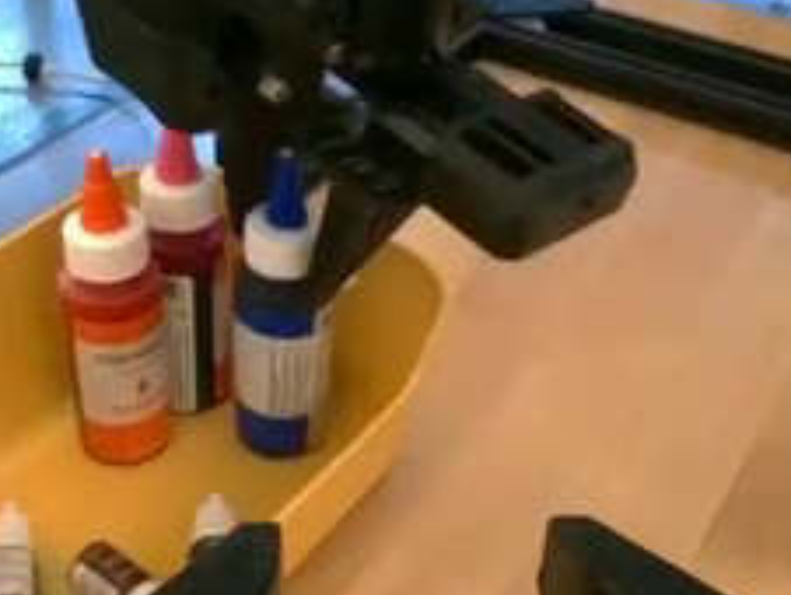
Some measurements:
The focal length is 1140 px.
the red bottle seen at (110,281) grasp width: 1.3 inches
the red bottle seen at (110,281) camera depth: 14.7 inches
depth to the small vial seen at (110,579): 14.3 inches
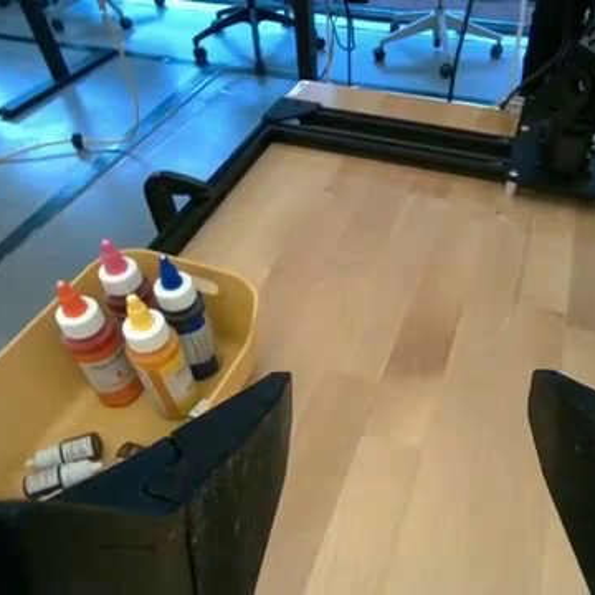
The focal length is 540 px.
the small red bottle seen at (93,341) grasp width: 1.4 inches
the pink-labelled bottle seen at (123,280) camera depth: 15.1 inches
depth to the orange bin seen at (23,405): 14.9 inches
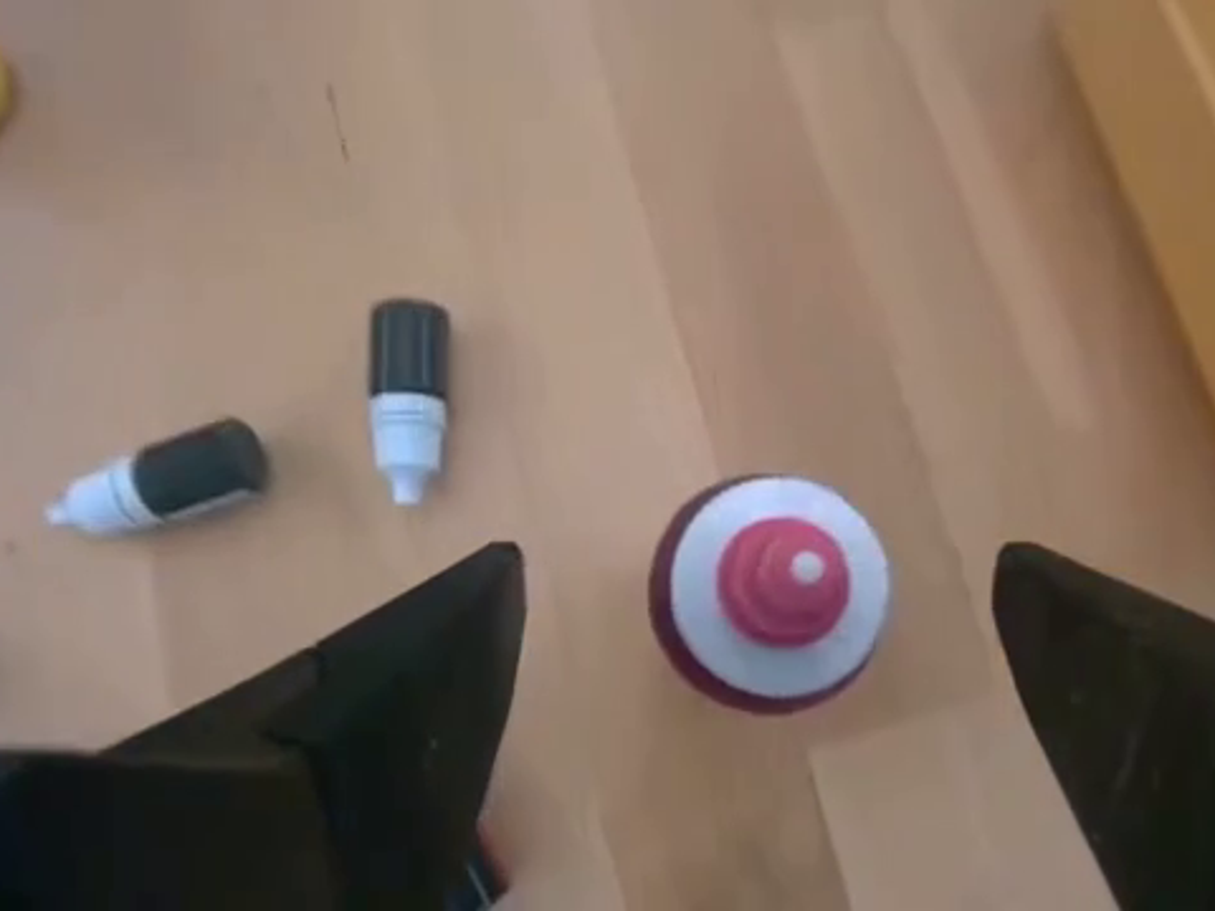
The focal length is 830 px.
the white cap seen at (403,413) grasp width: 0.6 inches
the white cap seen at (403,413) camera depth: 7.4 inches
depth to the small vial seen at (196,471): 7.4 inches
